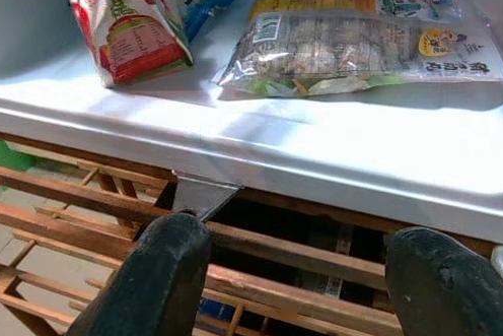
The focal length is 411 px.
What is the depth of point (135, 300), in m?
0.063
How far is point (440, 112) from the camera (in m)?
0.250
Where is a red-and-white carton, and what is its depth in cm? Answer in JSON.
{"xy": [128, 18], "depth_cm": 25.4}
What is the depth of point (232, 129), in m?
0.252
